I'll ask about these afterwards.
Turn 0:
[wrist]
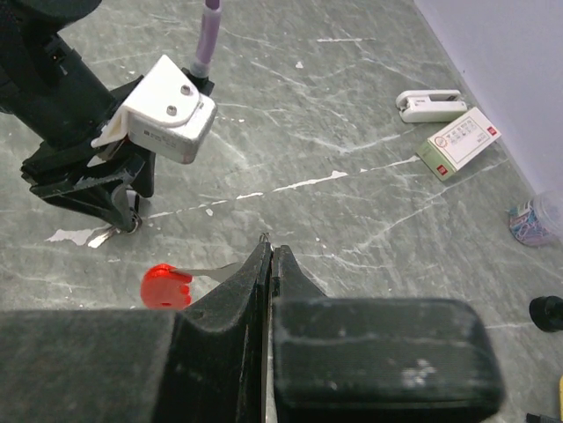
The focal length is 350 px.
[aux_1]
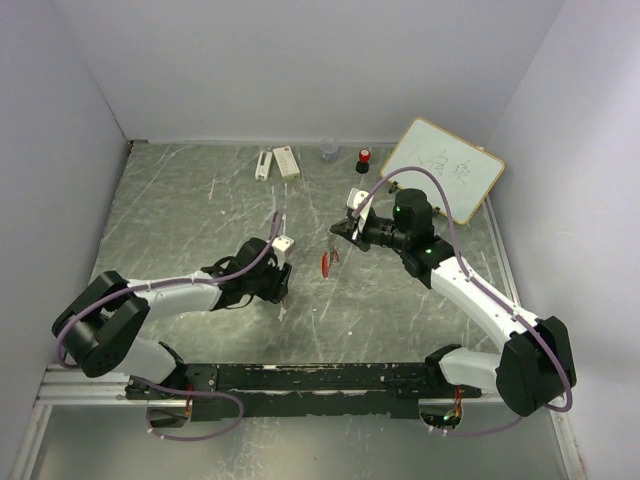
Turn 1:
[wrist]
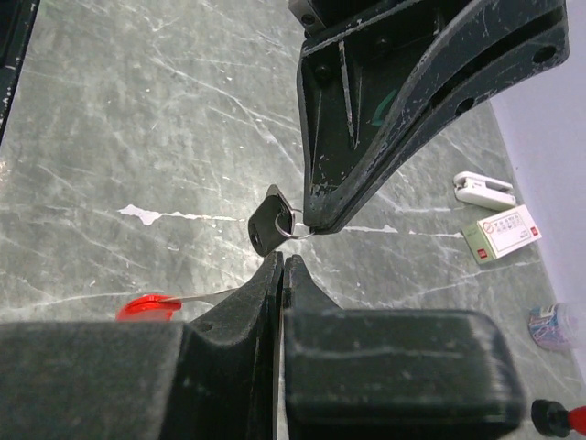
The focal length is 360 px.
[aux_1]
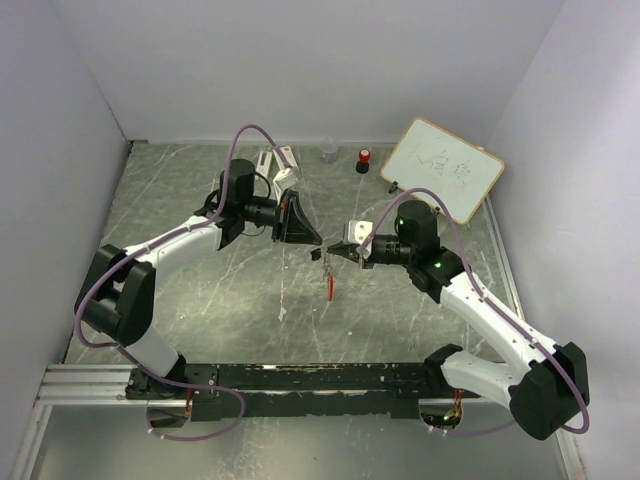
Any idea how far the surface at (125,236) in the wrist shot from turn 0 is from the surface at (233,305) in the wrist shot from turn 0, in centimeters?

Best guess: 29.6 cm.

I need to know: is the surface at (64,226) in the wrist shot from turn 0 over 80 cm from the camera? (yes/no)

no

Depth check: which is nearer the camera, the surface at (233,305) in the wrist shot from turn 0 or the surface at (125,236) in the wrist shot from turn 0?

The surface at (233,305) in the wrist shot from turn 0 is the nearer one.

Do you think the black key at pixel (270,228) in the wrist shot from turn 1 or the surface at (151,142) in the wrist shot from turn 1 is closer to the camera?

Going with the black key at pixel (270,228) in the wrist shot from turn 1.

